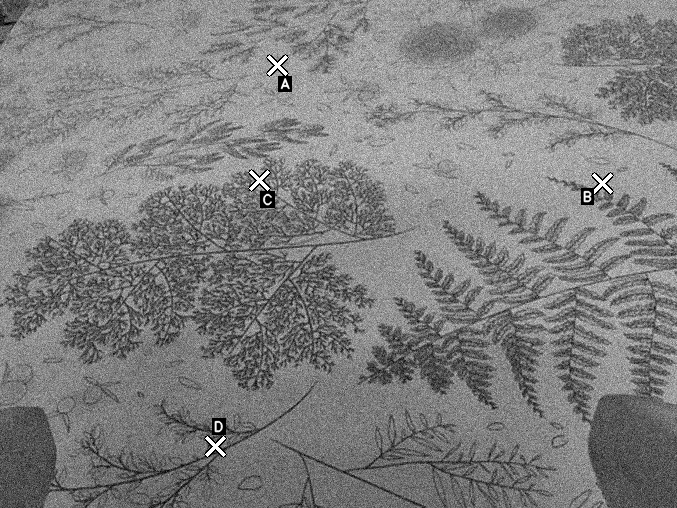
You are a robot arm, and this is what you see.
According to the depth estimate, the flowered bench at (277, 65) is 28.7 cm from the camera.
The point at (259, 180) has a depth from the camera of 23.2 cm.
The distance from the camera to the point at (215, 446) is 16.3 cm.
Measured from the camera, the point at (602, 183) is 21.1 cm away.
